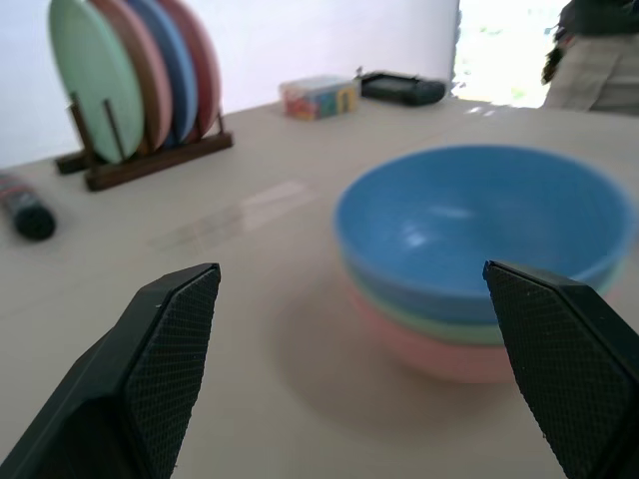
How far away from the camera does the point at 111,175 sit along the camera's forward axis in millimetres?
486

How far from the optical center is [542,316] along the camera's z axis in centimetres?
7.7

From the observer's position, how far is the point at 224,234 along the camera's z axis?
14.63 inches

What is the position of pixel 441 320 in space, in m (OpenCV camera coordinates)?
(0.053, 0.034, 0.167)

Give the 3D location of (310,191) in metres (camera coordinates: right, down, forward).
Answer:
(-0.009, -0.055, 0.439)

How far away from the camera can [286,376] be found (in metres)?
0.220

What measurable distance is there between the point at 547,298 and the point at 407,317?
0.107 meters

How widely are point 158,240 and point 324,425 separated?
25.3 cm

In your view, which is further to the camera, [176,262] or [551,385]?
[176,262]

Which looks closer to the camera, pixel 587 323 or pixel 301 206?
pixel 587 323

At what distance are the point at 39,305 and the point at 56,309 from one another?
18 mm

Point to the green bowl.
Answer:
(441, 331)

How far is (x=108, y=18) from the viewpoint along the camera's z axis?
44.3 centimetres

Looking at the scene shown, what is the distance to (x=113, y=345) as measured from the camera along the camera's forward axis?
0.206 feet

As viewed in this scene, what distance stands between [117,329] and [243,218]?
0.335 metres

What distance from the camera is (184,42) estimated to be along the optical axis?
50.5 cm

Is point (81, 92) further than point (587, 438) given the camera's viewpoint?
Yes

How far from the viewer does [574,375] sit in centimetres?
6.8

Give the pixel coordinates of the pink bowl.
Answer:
[428,351]
